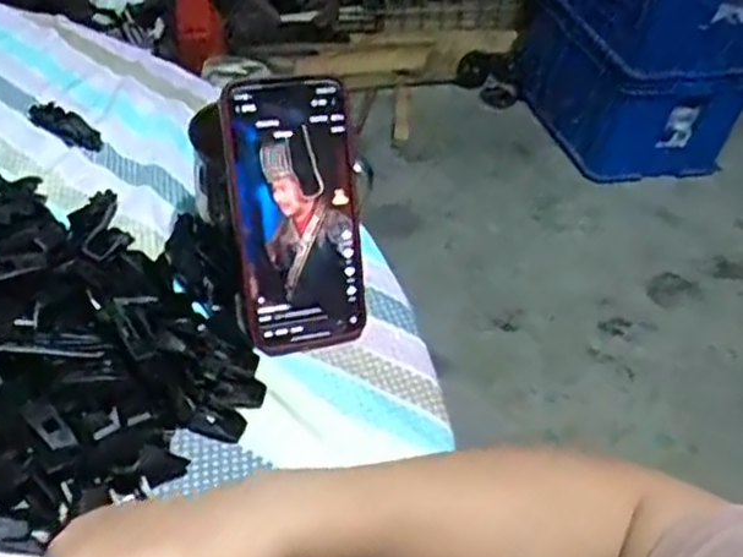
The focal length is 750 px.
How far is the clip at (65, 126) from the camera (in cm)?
61.2
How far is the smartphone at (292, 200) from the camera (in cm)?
44.9
